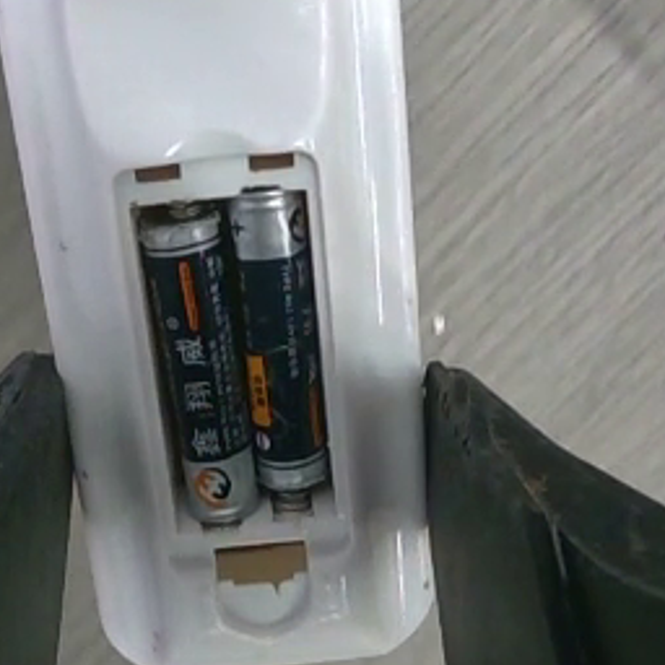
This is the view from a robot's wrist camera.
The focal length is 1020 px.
Q: How much is the width of the battery at (183,250)?
A: The battery at (183,250) is approximately 0.4 in in width.
Q: How far back from the lens is the battery at (183,250)?
A: The z-distance from the camera to the battery at (183,250) is 4.8 in.
